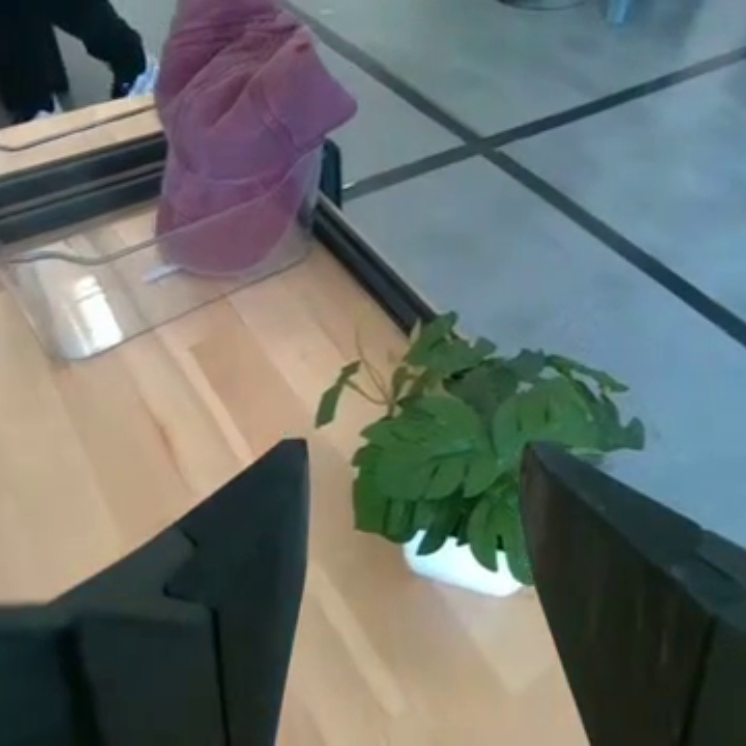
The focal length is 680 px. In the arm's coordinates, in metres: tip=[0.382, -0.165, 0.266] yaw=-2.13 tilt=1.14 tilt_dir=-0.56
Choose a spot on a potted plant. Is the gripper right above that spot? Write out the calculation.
Potted plant: at (488, 444)
Going straight down, the gripper lands: below the image
Gap right in the image ≈ 0.049 m
Gap up in the image ≈ 0.122 m
Image right, in the arm's axes = (cos(yaw), sin(yaw)) = (cos(-2.13), sin(-2.13)) = (-0.531, -0.848)
Image up, in the arm's axes = (-sin(yaw), cos(yaw)) = (0.848, -0.531)
Move = gap right · image right + gap up · image up = 0.049 · (-0.531, -0.848) + 0.122 · (0.848, -0.531) = (0.077, -0.106) m
Target = tip + move = (0.382, -0.165) + (0.077, -0.106) = (0.459, -0.271) m
Distance to move = √(0.077² + (-0.106)²) = 0.131 m
Lined up (within 0.02 m)? 0.131 ≥ 0.02, so no
